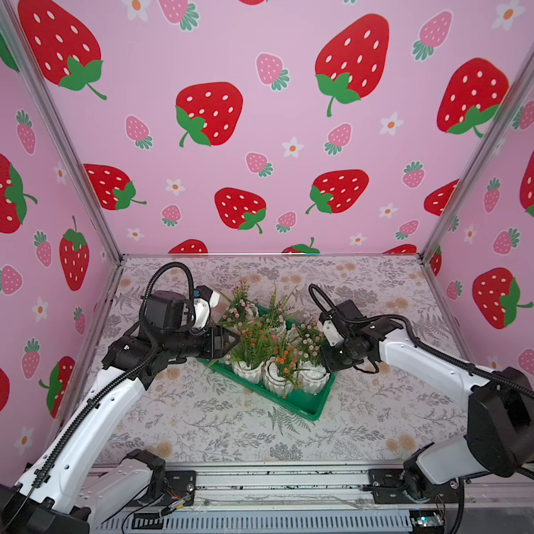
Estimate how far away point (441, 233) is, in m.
1.163
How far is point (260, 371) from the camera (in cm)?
87.4
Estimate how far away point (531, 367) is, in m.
0.793
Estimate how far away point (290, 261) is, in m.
1.222
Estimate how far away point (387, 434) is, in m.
0.833
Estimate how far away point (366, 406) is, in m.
0.878
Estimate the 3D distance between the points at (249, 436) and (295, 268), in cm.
61.1
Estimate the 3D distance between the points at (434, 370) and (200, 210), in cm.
86.7
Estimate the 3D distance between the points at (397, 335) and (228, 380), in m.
0.502
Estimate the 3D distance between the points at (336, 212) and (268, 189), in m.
0.255
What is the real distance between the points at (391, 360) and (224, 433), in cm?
47.5
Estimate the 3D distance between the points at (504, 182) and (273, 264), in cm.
72.9
